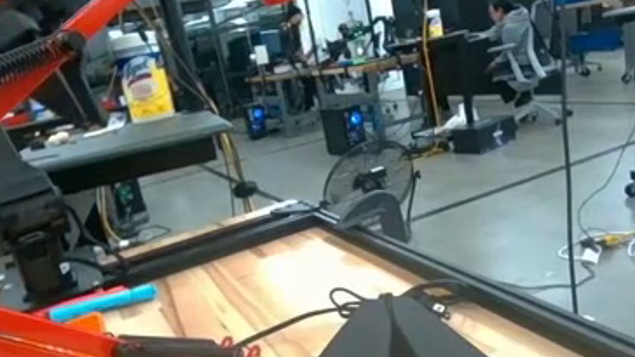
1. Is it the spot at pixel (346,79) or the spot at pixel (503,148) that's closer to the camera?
spot at pixel (503,148)
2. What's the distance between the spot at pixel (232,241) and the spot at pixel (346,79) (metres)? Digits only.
5.15
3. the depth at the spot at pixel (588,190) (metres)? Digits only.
3.14
